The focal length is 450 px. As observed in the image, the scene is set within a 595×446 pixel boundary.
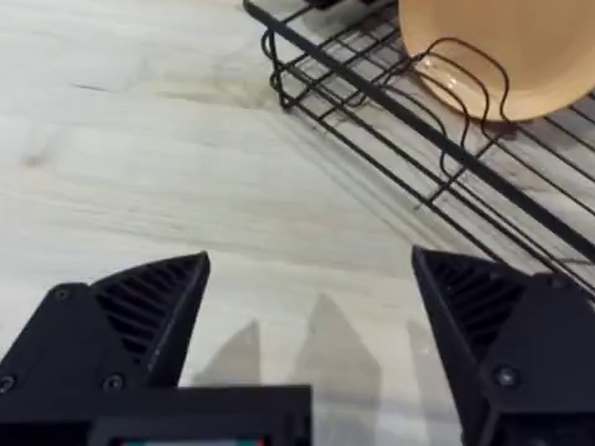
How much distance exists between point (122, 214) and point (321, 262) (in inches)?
5.92

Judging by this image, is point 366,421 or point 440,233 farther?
point 440,233

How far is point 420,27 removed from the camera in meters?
0.38

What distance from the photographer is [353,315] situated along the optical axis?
301mm

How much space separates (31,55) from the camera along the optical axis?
0.42 m

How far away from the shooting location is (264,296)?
0.31 m

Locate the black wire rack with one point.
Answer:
[497, 174]

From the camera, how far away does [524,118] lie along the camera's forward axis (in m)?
0.35

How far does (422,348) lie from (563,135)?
0.23 m

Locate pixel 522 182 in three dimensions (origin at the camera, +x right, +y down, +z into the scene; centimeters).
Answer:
(17.7, -3.2, 35.3)

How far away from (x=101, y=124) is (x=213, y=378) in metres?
0.23

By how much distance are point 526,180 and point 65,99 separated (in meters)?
0.39

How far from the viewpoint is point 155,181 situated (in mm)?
349

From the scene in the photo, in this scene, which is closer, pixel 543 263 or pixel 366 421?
pixel 366 421

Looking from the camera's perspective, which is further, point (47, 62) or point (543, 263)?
point (47, 62)

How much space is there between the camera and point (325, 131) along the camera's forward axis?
1.235 ft

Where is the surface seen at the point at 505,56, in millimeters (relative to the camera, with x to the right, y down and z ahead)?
(165, -133, 357)

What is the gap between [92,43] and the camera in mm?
426
